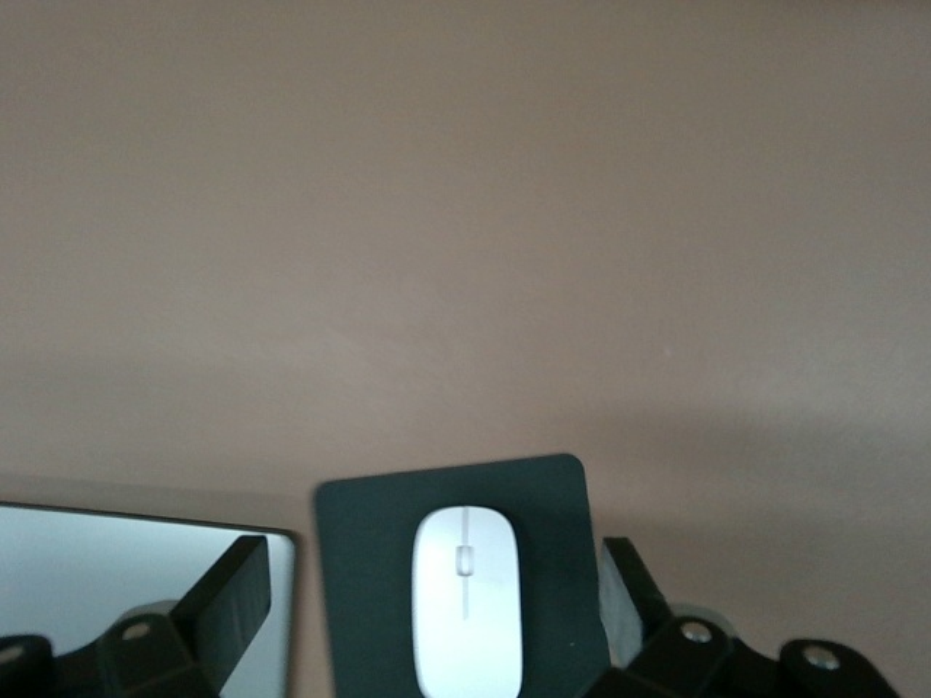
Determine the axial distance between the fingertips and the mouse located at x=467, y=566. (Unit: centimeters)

13.4 centimeters

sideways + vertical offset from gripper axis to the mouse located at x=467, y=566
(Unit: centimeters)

Right by 0.9 centimeters, down by 6.3 centimeters

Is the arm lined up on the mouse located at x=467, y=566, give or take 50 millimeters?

No

